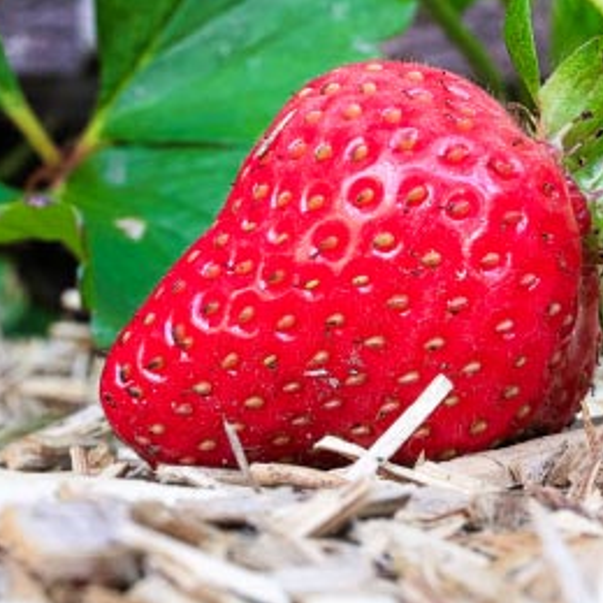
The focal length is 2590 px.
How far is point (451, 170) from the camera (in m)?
0.219
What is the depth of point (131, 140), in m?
0.289
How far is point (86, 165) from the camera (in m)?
0.289
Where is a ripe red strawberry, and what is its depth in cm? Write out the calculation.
Position in the image: (369, 286)
Endpoints: (105, 402), (578, 193)
Size in pixels = √((578 − 105)² + (402 − 193)²) = 517 px
Actual size ≈ 4.4 cm
Distance from the camera = focal length × actual size / size in pixels = 2590 × 4.4 / 517 = 22.0 cm
